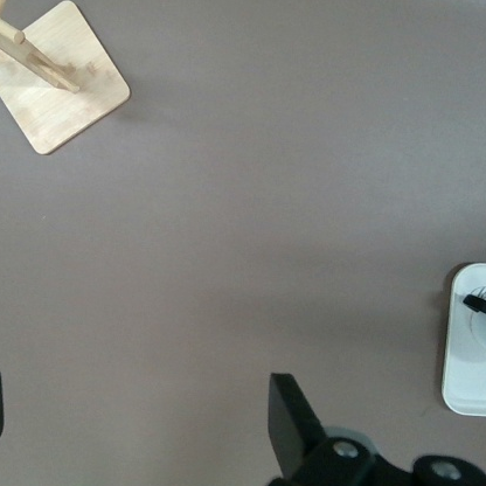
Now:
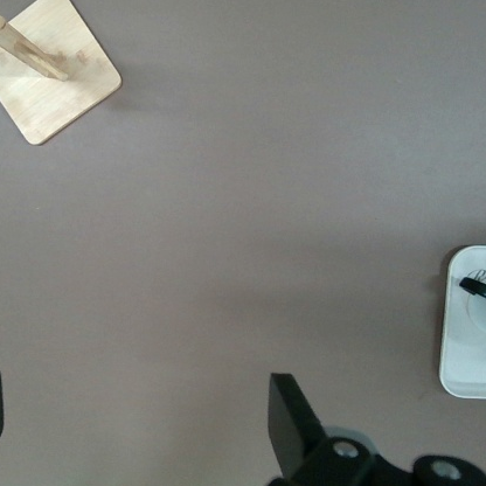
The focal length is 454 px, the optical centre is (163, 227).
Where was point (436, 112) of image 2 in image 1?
[441, 130]
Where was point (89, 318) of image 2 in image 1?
[92, 328]
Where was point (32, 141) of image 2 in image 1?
[39, 151]
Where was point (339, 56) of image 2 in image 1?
[346, 73]
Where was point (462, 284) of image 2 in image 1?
[465, 301]
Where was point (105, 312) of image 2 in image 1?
[109, 322]
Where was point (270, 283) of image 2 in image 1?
[274, 296]
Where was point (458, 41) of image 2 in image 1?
[463, 60]
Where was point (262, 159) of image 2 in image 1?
[268, 173]
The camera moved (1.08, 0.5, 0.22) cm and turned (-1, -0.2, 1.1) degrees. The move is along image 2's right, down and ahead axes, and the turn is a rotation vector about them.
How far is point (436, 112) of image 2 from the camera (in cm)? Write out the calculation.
Match in image 1: (441, 130)
Lens distortion: small
Corrected for the turn = (441, 130) rotated by (1, 0.2, -1.1) degrees = (442, 116)
Parallax in x = 442 − 436 = 6 px, too small to triangulate
Depth ≈ 60.8 cm
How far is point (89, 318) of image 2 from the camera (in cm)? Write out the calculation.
Match in image 1: (92, 328)
Lens distortion: small
Corrected for the turn = (92, 328) rotated by (1, 0.2, -1.1) degrees = (96, 321)
Parallax in x = 96 − 89 = 7 px, too small to triangulate
Depth ≈ 66.9 cm
